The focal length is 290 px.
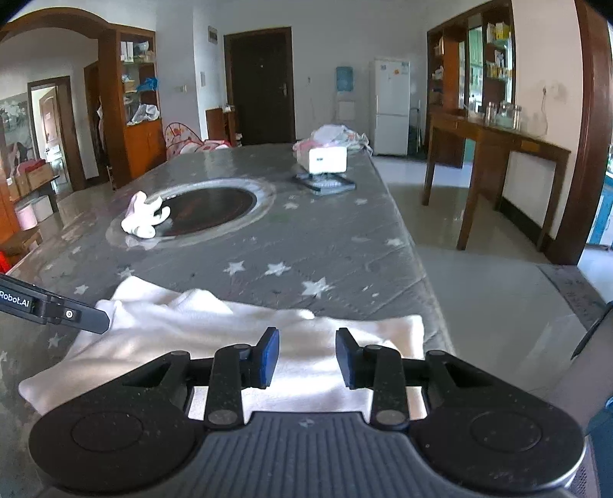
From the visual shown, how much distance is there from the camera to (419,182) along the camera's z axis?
2.736 meters

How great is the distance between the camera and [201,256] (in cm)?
32.3

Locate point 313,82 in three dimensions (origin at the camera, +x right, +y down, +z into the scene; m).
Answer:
(0.121, -2.725, 3.625)

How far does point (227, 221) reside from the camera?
406mm

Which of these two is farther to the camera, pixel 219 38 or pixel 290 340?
pixel 219 38

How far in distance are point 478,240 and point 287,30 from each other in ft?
12.857

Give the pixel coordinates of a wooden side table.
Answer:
[494, 153]

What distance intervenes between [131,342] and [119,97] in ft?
11.269

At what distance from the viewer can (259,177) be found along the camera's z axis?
588 millimetres

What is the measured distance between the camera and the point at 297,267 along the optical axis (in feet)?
0.978

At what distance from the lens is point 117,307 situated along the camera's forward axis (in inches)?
8.10

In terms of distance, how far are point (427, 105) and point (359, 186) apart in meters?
4.129

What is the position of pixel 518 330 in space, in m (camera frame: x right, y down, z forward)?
(0.964, 0.300, 1.004)

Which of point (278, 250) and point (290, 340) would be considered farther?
point (278, 250)

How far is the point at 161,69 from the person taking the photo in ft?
9.049

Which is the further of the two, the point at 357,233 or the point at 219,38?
the point at 219,38

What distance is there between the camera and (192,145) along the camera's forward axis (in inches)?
120.29

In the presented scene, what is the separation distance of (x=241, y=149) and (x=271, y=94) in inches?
146.40
